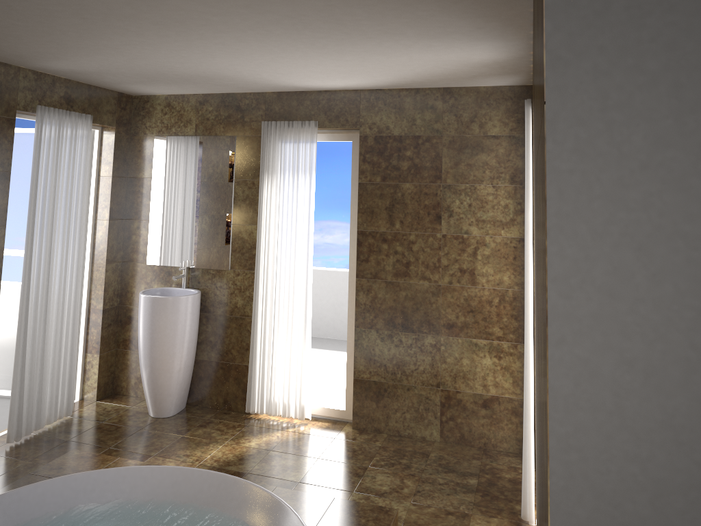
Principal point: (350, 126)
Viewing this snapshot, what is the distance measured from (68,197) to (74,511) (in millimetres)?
2125

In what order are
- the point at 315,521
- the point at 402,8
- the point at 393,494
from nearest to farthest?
the point at 402,8
the point at 315,521
the point at 393,494

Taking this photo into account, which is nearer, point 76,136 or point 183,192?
point 76,136

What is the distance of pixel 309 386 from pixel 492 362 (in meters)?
1.37

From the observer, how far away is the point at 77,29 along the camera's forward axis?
304cm

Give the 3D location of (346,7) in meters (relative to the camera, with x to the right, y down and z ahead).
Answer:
(-0.02, -0.51, 2.56)

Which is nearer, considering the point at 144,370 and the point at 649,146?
the point at 649,146

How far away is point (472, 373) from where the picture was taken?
410 centimetres

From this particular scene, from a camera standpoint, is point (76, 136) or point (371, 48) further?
point (76, 136)

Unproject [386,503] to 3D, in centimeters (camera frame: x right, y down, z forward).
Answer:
(20, 209, 328)

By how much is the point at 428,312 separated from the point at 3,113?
126 inches

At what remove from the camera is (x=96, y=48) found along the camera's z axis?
343 cm

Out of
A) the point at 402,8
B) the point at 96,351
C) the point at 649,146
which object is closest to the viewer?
the point at 649,146

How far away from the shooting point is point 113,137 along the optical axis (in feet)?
16.2

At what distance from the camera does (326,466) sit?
3697 millimetres

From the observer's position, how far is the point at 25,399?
13.1ft

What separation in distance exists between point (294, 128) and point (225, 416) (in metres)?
2.24

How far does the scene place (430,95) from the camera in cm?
441

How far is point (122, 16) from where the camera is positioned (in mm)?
2771

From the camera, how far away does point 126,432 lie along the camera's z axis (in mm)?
4131

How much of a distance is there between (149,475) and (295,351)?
1.46 meters

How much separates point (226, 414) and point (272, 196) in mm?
1685

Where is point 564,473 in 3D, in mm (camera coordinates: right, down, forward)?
(164, 266, 454)
